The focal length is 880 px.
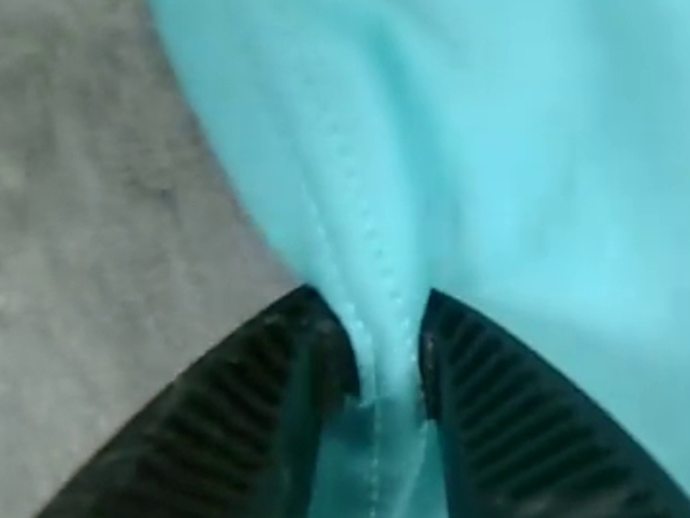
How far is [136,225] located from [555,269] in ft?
0.198

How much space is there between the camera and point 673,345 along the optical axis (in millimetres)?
120

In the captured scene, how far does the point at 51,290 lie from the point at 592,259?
0.082 metres

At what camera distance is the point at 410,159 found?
11.2cm

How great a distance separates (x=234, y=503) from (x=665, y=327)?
6.3 cm

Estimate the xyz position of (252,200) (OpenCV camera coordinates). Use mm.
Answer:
(-12, -8, 119)

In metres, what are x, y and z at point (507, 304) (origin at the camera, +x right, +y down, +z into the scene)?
(0.022, 0.006, 0.121)

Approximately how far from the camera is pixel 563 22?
10.1 centimetres

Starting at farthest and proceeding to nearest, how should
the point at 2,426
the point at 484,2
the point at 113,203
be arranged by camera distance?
the point at 2,426 > the point at 113,203 > the point at 484,2

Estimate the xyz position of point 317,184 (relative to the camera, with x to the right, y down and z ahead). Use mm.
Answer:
(-4, -10, 115)

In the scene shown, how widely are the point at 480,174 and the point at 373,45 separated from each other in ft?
0.071

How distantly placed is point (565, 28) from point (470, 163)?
0.021m

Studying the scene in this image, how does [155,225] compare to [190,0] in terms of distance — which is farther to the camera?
[155,225]

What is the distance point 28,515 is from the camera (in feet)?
0.572

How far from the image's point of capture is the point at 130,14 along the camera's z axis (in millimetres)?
112

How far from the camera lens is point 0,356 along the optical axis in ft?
0.495

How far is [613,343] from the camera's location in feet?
0.398

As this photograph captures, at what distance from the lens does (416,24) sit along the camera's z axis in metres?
0.103

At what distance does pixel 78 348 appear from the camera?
0.147 m

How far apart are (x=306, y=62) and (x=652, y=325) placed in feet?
0.194

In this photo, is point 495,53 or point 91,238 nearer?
point 495,53

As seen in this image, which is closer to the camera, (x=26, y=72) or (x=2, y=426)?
(x=26, y=72)

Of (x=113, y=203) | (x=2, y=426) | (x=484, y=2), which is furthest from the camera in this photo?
(x=2, y=426)
